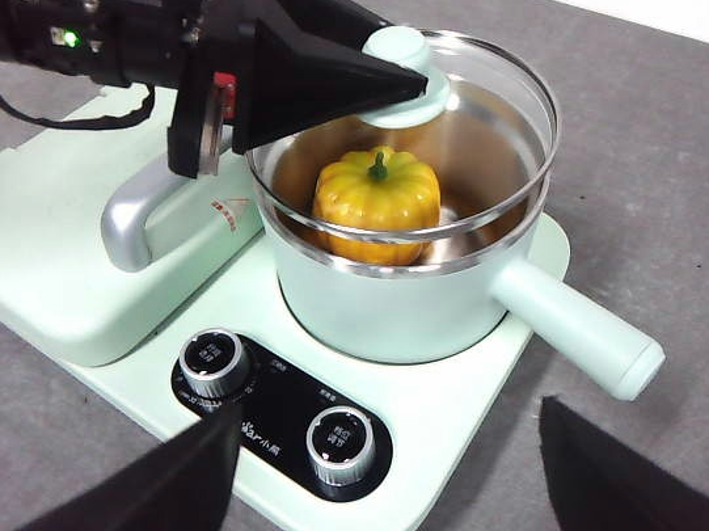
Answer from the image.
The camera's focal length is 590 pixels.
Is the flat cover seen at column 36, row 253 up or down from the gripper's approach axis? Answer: down
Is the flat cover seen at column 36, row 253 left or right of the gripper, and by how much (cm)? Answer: left: 20.4
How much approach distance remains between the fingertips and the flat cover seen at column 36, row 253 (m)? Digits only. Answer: 0.221
